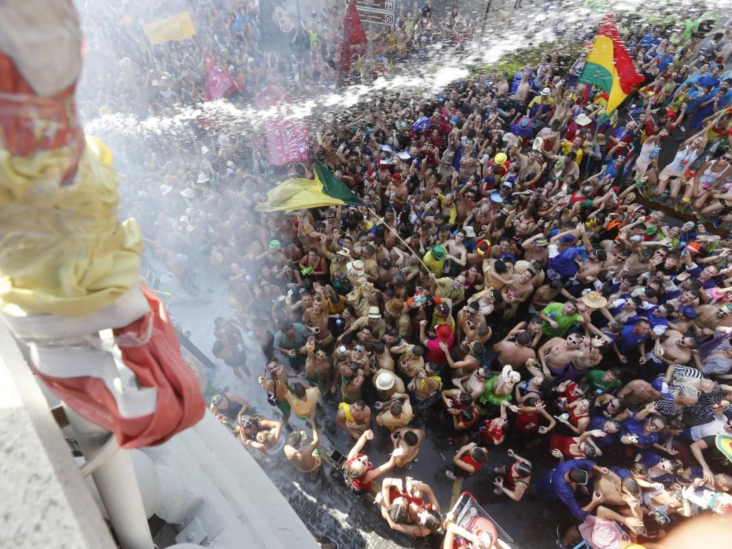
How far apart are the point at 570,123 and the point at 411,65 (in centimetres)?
668

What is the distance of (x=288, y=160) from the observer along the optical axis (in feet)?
30.7

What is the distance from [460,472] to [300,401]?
255cm

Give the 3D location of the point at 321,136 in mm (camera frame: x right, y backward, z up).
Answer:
(-1146, -10874, 3497)

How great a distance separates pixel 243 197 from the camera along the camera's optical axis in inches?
357

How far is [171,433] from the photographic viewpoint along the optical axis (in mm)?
1734

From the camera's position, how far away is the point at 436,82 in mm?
13331

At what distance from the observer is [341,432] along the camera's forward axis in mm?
6703

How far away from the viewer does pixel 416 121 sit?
35.6 feet

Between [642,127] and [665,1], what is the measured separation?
8.63 meters

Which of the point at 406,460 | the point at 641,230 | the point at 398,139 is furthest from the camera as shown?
the point at 398,139

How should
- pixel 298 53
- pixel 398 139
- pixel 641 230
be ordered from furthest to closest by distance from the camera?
pixel 298 53, pixel 398 139, pixel 641 230

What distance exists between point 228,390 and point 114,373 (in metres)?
5.79

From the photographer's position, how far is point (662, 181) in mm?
9194

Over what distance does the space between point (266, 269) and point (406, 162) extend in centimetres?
464

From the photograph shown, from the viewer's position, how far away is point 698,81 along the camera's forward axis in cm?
1066

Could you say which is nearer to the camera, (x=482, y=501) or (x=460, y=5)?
(x=482, y=501)

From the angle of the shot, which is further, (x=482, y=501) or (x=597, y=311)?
(x=597, y=311)

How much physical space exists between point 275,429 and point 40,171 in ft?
16.7

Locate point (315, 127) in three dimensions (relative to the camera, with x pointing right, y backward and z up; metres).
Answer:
(-1.35, -11.29, 3.87)

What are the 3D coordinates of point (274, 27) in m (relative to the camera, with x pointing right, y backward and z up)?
(-3.76, -17.49, 10.11)

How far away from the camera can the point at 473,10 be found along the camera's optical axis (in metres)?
17.4
